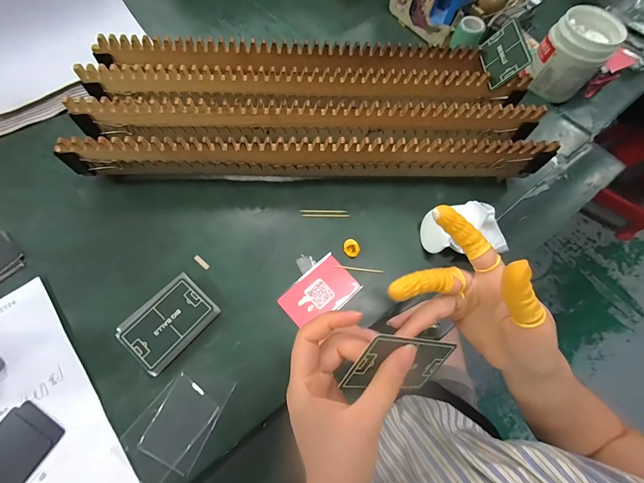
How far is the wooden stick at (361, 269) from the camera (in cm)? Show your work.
Endpoints: (333, 266), (383, 272)
Real size ≈ 6.1 cm
Size in the image = √((383 − 333)² + (272 − 266)²) = 50 px
Focal length ≈ 300 px
Distance from the camera = focal length × real size ÷ size in the image = 300 × 6.1 ÷ 50 = 36.6 cm
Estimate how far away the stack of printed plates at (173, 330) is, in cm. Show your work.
Endpoints: (133, 355), (200, 289)
Real size ≈ 10.3 cm
Size in the image = √((200 − 133)² + (355 − 289)²) = 94 px
Distance from the camera = focal length × real size ÷ size in the image = 300 × 10.3 ÷ 94 = 32.9 cm
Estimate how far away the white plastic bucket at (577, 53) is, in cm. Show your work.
Endpoints: (608, 12), (532, 92)
Real size ≈ 17.5 cm
Size in the image = √((608 − 532)² + (92 − 12)²) = 110 px
Distance from the camera = focal length × real size ÷ size in the image = 300 × 17.5 ÷ 110 = 47.7 cm
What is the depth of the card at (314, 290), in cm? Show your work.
Endpoints: (290, 318), (346, 270)
Real size ≈ 8.7 cm
Size in the image = √((346 − 290)² + (318 − 270)²) = 74 px
Distance from the camera = focal length × real size ÷ size in the image = 300 × 8.7 ÷ 74 = 35.3 cm
